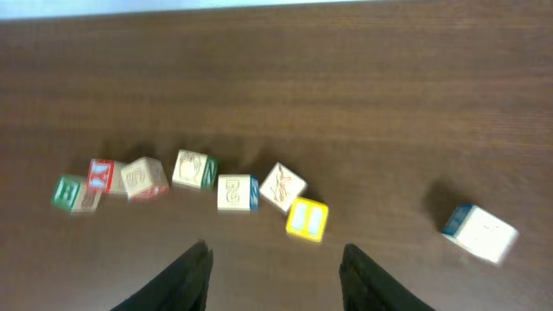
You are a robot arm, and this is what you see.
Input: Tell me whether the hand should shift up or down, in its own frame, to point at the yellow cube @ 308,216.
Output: down
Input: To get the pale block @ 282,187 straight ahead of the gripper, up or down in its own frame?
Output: down
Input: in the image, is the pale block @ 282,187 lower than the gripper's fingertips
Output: no
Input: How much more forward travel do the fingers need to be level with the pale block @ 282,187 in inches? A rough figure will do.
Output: 5 in
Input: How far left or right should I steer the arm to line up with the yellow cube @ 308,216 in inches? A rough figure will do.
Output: 1 in to the right
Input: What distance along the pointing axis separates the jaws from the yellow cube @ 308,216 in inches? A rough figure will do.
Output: 5 in
